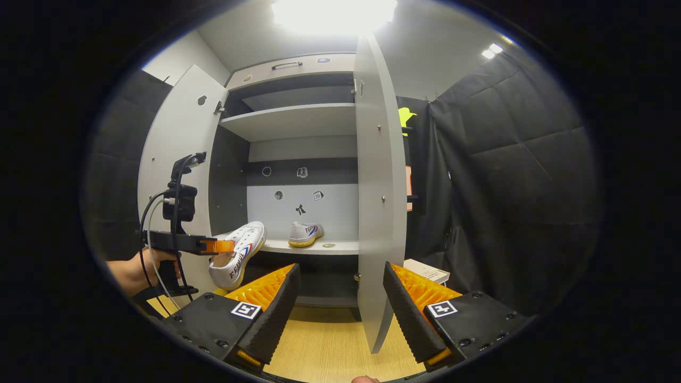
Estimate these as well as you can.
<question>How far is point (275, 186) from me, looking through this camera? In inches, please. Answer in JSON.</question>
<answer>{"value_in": 26.6}</answer>
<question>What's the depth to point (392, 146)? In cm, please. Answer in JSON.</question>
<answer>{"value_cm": 15.4}</answer>
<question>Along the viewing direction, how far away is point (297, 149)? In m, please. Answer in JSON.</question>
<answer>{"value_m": 0.676}</answer>
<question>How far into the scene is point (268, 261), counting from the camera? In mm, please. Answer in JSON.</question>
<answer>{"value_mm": 604}</answer>
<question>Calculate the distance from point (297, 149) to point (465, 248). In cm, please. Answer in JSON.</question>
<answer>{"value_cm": 106.2}</answer>
